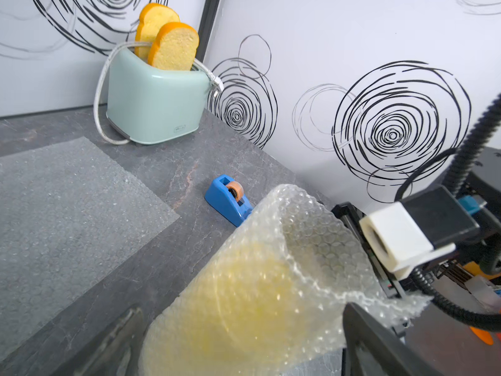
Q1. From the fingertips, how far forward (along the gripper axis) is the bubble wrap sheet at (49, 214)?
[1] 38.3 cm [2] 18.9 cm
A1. [2] 18.9 cm

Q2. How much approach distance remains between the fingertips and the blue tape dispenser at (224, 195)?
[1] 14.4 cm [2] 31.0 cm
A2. [2] 31.0 cm

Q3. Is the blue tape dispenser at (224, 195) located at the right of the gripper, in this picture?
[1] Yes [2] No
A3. [2] No

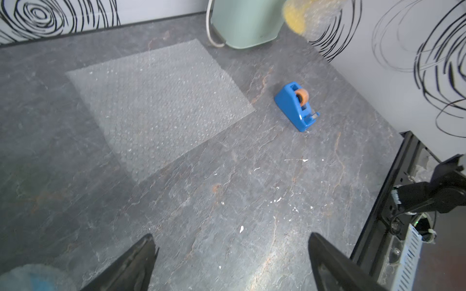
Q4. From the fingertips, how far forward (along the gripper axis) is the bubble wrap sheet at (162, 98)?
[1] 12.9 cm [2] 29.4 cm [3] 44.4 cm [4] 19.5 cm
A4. [2] 29.4 cm

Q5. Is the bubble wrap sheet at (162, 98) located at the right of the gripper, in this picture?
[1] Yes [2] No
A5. [2] No

